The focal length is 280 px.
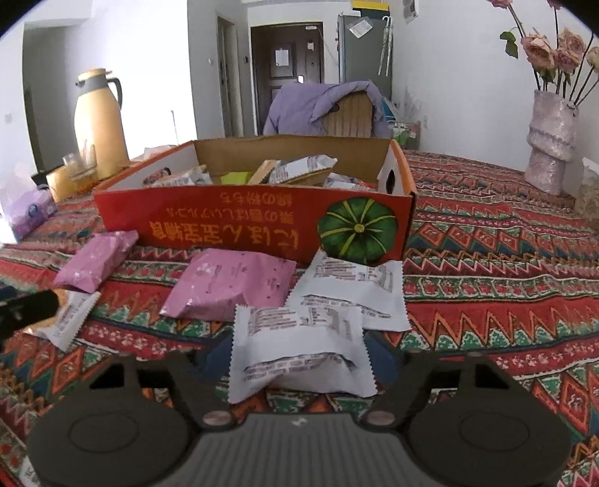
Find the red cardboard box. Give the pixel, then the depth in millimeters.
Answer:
(225, 221), 223 millimeters

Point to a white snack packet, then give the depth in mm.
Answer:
(300,337), 130 mm

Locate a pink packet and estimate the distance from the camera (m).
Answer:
(232, 285), 0.183 m

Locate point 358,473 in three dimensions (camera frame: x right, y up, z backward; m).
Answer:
(0.010, -0.036, -0.039)

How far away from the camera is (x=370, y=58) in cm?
218.8

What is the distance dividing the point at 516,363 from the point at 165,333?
9.50 inches

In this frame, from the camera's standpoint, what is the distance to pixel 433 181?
1.350ft

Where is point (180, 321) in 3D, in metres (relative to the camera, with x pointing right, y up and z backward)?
(-0.086, -0.036, -0.184)

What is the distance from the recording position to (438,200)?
345mm

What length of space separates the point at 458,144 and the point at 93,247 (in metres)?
1.480

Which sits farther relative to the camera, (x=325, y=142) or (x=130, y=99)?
(x=130, y=99)

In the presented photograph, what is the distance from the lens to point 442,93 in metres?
1.206

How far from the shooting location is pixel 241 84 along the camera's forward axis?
338.3cm

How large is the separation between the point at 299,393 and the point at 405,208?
0.137m

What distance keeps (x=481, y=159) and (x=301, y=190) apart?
113.8 centimetres

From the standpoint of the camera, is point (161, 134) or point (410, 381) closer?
point (410, 381)

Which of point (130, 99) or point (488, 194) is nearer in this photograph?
point (488, 194)

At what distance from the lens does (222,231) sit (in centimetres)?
23.0

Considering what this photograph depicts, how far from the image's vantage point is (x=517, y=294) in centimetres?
18.9

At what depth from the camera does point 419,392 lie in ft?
0.216
